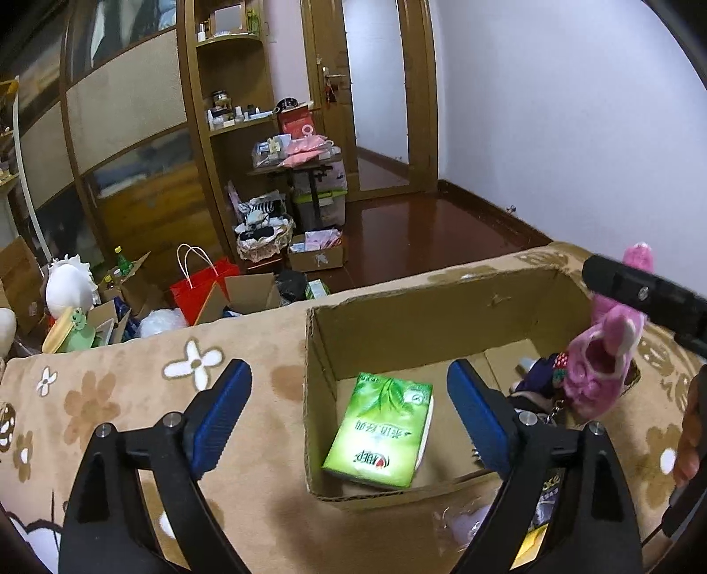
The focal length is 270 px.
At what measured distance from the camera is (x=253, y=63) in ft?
3.010

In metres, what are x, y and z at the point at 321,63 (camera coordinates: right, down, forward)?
(-0.177, -1.399, 1.262)

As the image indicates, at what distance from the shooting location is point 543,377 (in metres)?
0.177

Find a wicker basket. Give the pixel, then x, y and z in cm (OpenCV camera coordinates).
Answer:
(264, 243), at (-35.5, -18.9, 109.5)

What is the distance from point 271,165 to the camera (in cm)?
99.5

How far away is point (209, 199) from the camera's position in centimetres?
104.1

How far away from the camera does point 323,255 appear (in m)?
1.173

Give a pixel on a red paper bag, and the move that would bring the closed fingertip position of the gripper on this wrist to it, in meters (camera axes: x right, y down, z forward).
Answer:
[201, 289], offset (-0.434, -0.031, 0.588)

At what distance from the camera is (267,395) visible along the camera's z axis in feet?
0.878

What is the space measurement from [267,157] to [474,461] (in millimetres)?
1217

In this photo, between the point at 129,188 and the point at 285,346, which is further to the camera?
the point at 129,188

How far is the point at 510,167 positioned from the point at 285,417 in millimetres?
1662

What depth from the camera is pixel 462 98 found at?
1394 millimetres

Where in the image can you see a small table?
(307, 167)

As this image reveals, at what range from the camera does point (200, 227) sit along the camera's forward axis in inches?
44.68

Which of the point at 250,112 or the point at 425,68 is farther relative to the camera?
the point at 425,68

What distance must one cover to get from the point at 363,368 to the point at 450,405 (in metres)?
0.095

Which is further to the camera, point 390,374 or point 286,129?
point 286,129

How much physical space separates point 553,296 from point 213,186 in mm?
1200

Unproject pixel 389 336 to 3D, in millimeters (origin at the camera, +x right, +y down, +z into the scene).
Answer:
(35, 42, 238)
